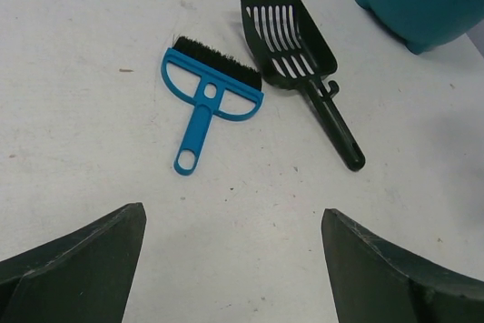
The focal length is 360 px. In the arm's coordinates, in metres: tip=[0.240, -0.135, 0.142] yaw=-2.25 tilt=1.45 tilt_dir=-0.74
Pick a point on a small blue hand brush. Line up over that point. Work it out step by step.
Small blue hand brush: at (218, 69)
Going straight down, the gripper lands at: (159, 286)
Error right in the image: about 0.028 m
Error up in the image: about 0.218 m
Image right, in the arm's axes = (cos(yaw), sin(yaw)) = (cos(-2.25), sin(-2.25)) = (-0.628, -0.778)
Image up, in the arm's axes = (-sin(yaw), cos(yaw)) = (0.778, -0.628)
Move = error right * image right + error up * image up = 0.028 * (-0.628, -0.778) + 0.218 * (0.778, -0.628) = (0.152, -0.159) m
Target = tip + move = (0.240, -0.135) + (0.152, -0.159) = (0.392, -0.294) m
Length of the move = sqrt(0.152^2 + (-0.159)^2) = 0.220 m
Lined up before the move (within 0.02 m)? 0.220 >= 0.02, so no
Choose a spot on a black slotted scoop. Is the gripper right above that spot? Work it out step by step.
Black slotted scoop: at (292, 55)
Going straight down, the gripper lands at: (159, 286)
Error right in the image: about 0.122 m
Error up in the image: about 0.289 m
Image right, in the arm's axes = (cos(yaw), sin(yaw)) = (cos(-2.25), sin(-2.25)) = (-0.628, -0.778)
Image up, in the arm's axes = (-sin(yaw), cos(yaw)) = (0.778, -0.628)
Move = error right * image right + error up * image up = 0.122 * (-0.628, -0.778) + 0.289 * (0.778, -0.628) = (0.148, -0.276) m
Target = tip + move = (0.240, -0.135) + (0.148, -0.276) = (0.388, -0.411) m
Length of the move = sqrt(0.148^2 + (-0.276)^2) = 0.313 m
Lined up (within 0.02 m)? 0.313 >= 0.02, so no
